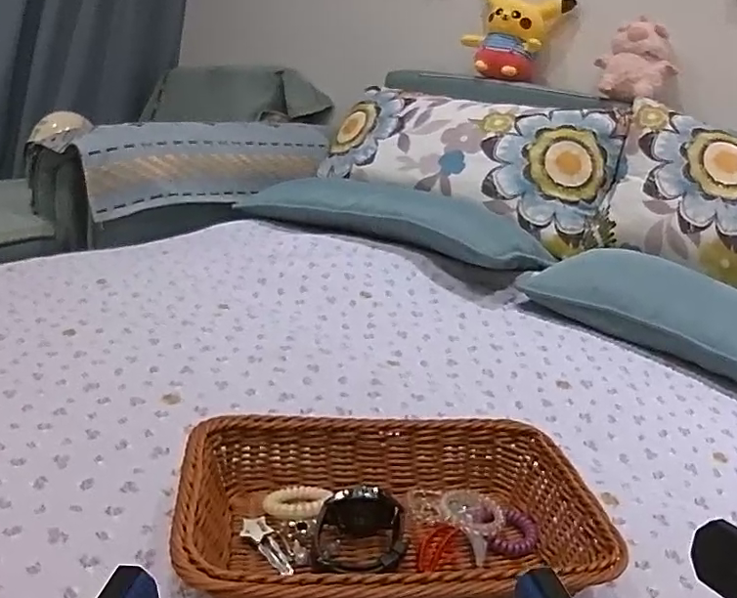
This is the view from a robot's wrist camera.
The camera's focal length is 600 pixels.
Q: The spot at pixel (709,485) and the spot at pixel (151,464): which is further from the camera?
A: spot at pixel (709,485)
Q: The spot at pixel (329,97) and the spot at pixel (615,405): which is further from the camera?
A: spot at pixel (329,97)
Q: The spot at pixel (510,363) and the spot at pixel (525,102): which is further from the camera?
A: spot at pixel (525,102)
